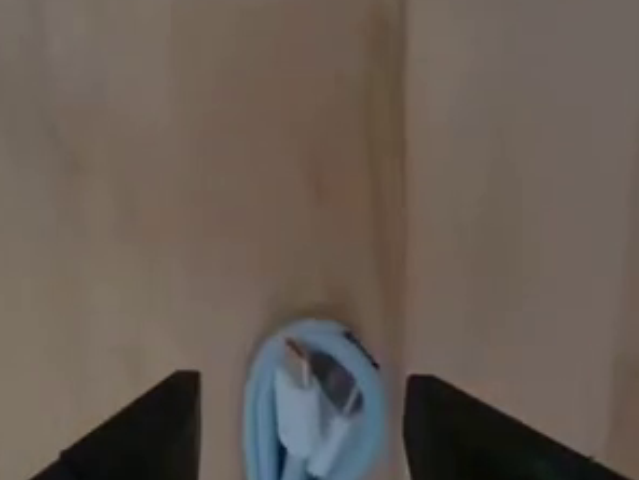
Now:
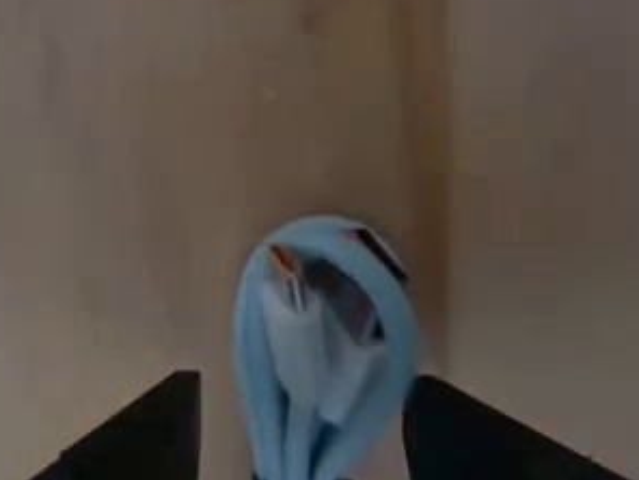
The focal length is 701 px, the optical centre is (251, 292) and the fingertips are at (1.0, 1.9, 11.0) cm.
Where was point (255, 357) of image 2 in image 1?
[262, 420]
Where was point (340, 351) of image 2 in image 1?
[328, 420]
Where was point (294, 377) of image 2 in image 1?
[294, 439]
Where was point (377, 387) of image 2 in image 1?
[354, 447]
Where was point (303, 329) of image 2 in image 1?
[304, 401]
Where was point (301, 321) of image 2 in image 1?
[303, 394]
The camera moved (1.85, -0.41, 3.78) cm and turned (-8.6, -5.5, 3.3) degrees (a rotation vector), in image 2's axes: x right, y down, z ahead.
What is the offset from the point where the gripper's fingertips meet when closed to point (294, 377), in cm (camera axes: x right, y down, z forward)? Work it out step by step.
Same point in image 1: (294, 439)
Lens distortion: small
Corrected for the turn = (294, 439) rotated by (8.6, 5.5, -3.3) degrees = (366, 328)
Disparity in x = 366 - 294 = 72 px
Pixels from centre = 366 - 251 = 115 px
Depth = (focal length * move right - pixels from centre * move ahead) / disparity = (701 * 1.85 - 115 * 3.78) / 72 = (1296.85 - 434.7) / 72 = 862.15 / 72 = 12.0 cm
Right of the camera = (x - centre x) * depth / focal length = (294 - 251) * 12.0 / 701 = 0.7 cm
Down from the camera = (y - centre y) * depth / focal length = (377 - 292) * 12.0 / 701 = 1.5 cm
Offset = (right, down, depth) - fingertips = (0.7, 1.5, 12.0) - (1.0, 1.9, 11.0) = (-0.3, -0.4, 1.0) cm
Between the fingers? maybe
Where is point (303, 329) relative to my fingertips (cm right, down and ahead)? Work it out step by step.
Same point in image 1: (304, 401)
Lens distortion: small
Corrected for the turn = (304, 401) rotated by (8.6, 5.5, -3.3) degrees = (375, 290)
Disparity in x = 375 - 303 = 72 px
Pixels from centre = 375 - 251 = 124 px
Depth = (focal length * move right - pixels from centre * move ahead) / disparity = (701 * 1.85 - 124 * 3.78) / 72 = (1296.85 - 468.72) / 72 = 828.13 / 72 = 11.5 cm
Right of the camera = (x - centre x) * depth / focal length = (303 - 251) * 11.5 / 701 = 0.9 cm
Down from the camera = (y - centre y) * depth / focal length = (329 - 292) * 11.5 / 701 = 0.6 cm
Offset = (right, down, depth) - fingertips = (0.9, 0.6, 11.5) - (1.0, 1.9, 11.0) = (-0.1, -1.3, 0.5) cm
Between the fingers? maybe
